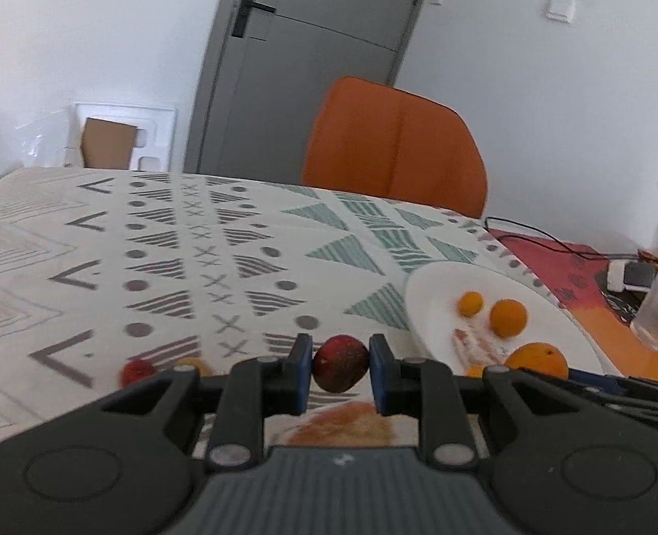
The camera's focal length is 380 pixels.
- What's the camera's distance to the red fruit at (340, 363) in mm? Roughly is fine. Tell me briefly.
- Roughly 131 mm.
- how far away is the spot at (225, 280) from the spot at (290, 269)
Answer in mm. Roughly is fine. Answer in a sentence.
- That's roughly 66 mm.
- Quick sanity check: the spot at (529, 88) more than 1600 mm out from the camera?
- no
